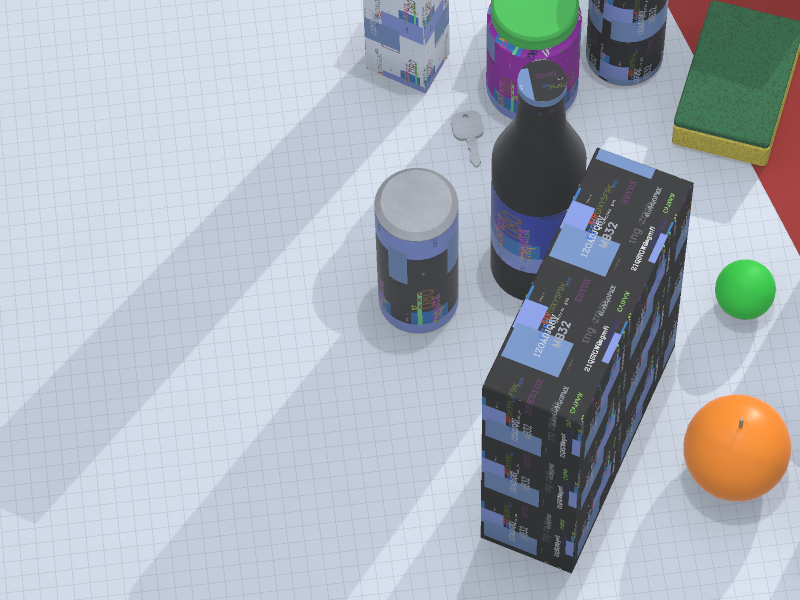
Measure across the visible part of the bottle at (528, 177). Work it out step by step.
Real size ≈ 5.5 cm
Opposite edges: (492, 165), (574, 193)
Apparent size = √((574 - 492)² + (193 - 165)²) = 87 px
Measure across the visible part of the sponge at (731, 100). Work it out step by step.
Real size ≈ 10.6 cm
Opposite edges: (716, 154), (758, 11)
Apparent size = √((758 - 716)² + (154 - 11)²) = 149 px
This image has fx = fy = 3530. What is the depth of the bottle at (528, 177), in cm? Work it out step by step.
Depth = focal length · real size / apparent size = 3530 · 5.5 / 87 = 223.2 cm
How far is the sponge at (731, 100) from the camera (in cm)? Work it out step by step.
Depth = focal length · real size / apparent size = 3530 · 10.6 / 149 = 251.1 cm
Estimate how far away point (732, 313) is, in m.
2.31
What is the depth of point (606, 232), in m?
2.11
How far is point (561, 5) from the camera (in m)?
2.31
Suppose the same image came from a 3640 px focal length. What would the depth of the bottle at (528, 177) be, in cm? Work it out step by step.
Depth = focal length · real size / apparent size = 3640 · 5.5 / 87 = 230.1 cm
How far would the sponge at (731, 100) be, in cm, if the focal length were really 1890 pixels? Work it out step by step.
Depth = focal length · real size / apparent size = 1890 · 10.6 / 149 = 134.5 cm
